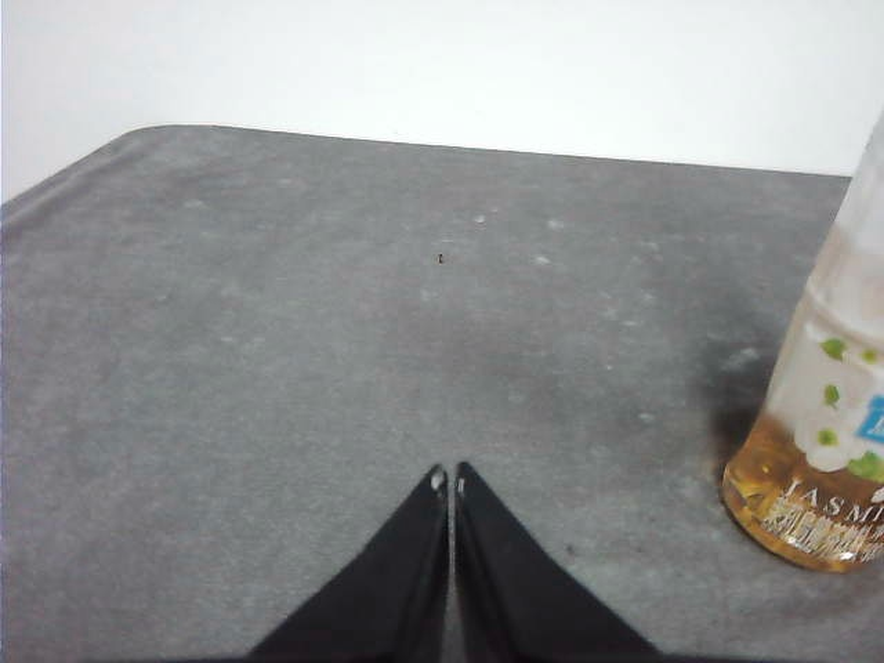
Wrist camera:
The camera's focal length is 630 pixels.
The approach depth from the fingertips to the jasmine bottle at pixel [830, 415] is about 0.079 m.
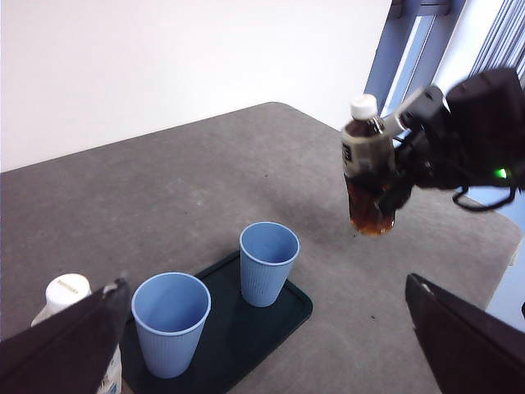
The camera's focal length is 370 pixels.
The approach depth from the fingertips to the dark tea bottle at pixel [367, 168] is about 0.365 m.
